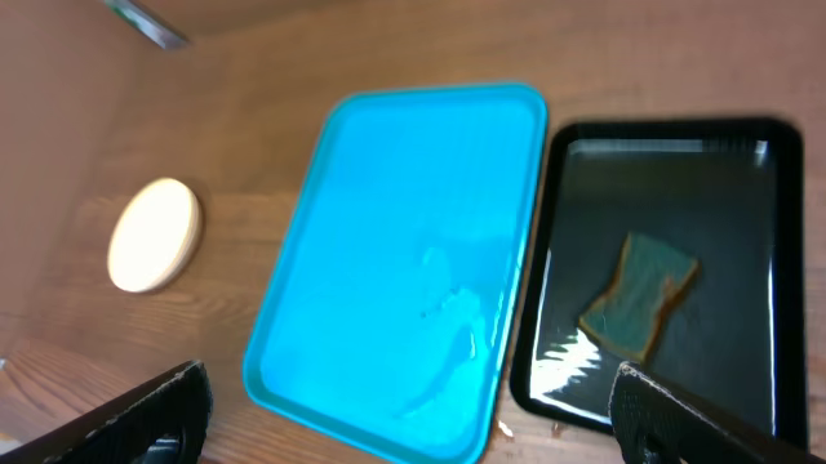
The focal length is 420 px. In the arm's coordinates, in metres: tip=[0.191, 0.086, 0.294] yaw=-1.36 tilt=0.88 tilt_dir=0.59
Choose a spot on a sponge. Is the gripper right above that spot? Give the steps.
Sponge: at (640, 309)
Where the gripper would land: (557, 391)
Offset right in the picture ≈ 0.071 m
Offset up in the picture ≈ 0.059 m
Picture right, in the arm's axes = (cos(yaw), sin(yaw)) = (cos(-1.36), sin(-1.36)) = (0.209, -0.978)
Picture up, in the arm's axes = (-sin(yaw), cos(yaw)) = (0.978, 0.209)
Move = offset right × picture right + offset up × picture up = 0.071 × (0.209, -0.978) + 0.059 × (0.978, 0.209) = (0.073, -0.057) m
Target = tip + move = (0.191, 0.086) + (0.073, -0.057) = (0.264, 0.029) m
Length of the move = √(0.073² + (-0.057)²) = 0.093 m
Lined up (within 0.02 m)? 0.093 ≥ 0.02, so no
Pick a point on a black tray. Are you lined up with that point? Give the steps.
Black tray: at (736, 193)
Where the gripper would land: (557, 391)
Offset right in the picture ≈ 0.160 m
Offset up in the picture ≈ 0.153 m
Picture right, in the arm's axes = (cos(yaw), sin(yaw)) = (cos(-1.36), sin(-1.36)) = (0.209, -0.978)
Picture up, in the arm's axes = (-sin(yaw), cos(yaw)) = (0.978, 0.209)
Move = offset right × picture right + offset up × picture up = 0.160 × (0.209, -0.978) + 0.153 × (0.978, 0.209) = (0.183, -0.125) m
Target = tip + move = (0.191, 0.086) + (0.183, -0.125) = (0.374, -0.039) m
Length of the move = √(0.183² + (-0.125)²) = 0.222 m
Lined up (within 0.02 m)? 0.222 ≥ 0.02, so no
